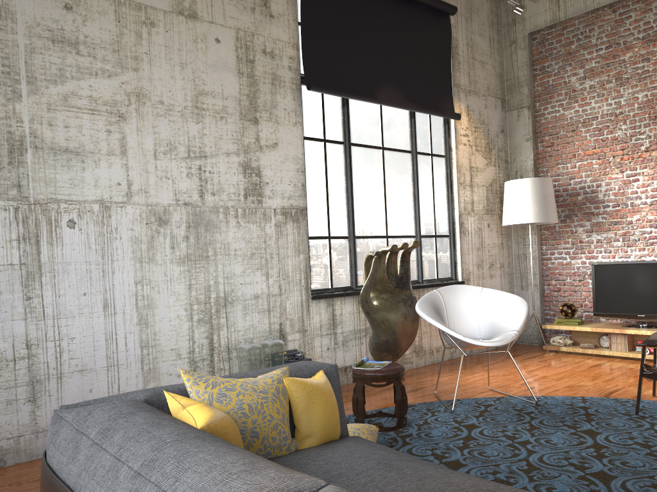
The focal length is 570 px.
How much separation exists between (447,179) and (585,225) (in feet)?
6.35

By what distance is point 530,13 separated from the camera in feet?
25.7

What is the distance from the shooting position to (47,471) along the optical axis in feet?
6.34

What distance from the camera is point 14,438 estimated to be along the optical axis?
3.99m

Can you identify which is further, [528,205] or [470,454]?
[528,205]

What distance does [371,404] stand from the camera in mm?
5155

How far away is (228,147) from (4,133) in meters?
1.81

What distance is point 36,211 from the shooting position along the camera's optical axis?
4.12 meters

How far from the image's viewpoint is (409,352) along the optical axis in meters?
6.70

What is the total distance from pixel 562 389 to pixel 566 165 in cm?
356

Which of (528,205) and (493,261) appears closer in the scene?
(528,205)

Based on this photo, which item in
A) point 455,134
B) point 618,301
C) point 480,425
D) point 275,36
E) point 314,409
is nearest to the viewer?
point 314,409

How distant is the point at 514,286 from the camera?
322 inches

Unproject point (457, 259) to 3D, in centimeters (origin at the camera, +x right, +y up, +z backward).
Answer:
(168, 6, -743)

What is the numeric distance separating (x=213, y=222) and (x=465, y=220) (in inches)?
146

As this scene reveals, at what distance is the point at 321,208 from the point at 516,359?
3.11 meters

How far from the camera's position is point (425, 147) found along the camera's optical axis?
7151 millimetres

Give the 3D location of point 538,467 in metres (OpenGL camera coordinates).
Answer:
(1.28, -1.24, -3.46)

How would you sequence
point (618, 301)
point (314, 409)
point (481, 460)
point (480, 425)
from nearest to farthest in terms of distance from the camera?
point (314, 409) < point (481, 460) < point (480, 425) < point (618, 301)

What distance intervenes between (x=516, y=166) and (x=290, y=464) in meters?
7.02

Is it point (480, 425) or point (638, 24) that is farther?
point (638, 24)

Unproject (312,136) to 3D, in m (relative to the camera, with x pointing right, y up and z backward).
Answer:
(-0.16, 1.34, -5.96)

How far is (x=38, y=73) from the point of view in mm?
4159
